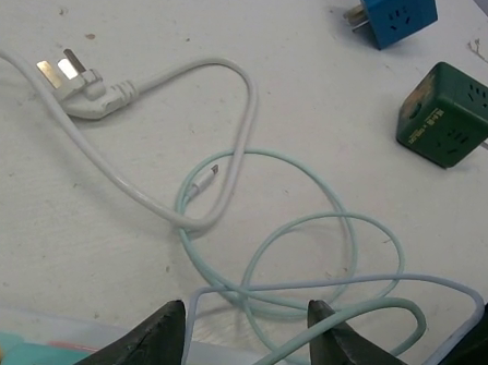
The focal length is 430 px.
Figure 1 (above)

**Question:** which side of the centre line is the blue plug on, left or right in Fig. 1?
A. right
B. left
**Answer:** A.

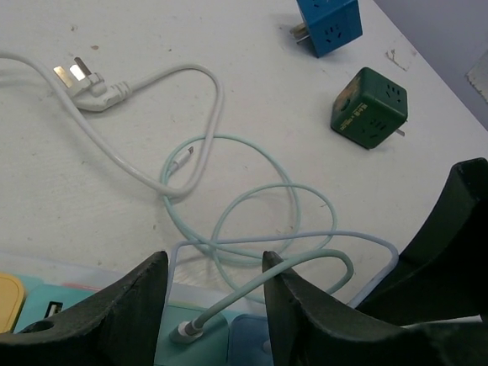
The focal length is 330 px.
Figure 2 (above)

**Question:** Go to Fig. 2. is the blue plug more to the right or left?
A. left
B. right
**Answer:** B.

